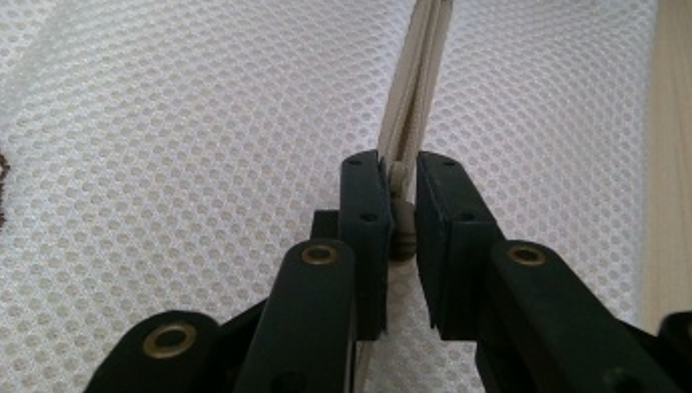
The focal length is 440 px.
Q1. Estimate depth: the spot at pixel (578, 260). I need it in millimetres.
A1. 124

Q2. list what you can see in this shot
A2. white mesh fabric, beige zipper, black gripper, light wood surface

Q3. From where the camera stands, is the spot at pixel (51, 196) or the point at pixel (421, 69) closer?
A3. spot at pixel (51, 196)

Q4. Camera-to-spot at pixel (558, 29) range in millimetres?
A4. 152

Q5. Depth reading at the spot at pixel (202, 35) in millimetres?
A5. 140

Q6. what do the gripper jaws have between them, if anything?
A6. the beige zipper's pull end

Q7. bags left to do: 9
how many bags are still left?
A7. There are 9 bags left to do.

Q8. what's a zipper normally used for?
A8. opening and closing fabric items

